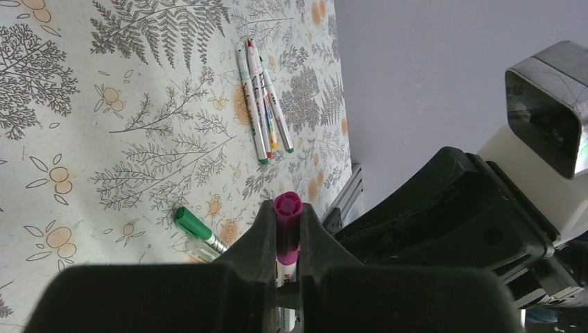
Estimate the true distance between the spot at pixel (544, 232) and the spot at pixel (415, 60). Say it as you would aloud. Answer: Fifty-seven centimetres.
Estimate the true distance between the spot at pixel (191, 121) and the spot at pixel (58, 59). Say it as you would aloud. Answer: Eleven centimetres.
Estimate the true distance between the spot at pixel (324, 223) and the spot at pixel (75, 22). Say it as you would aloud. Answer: Forty-six centimetres.
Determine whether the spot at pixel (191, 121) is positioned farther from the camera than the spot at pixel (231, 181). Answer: No.
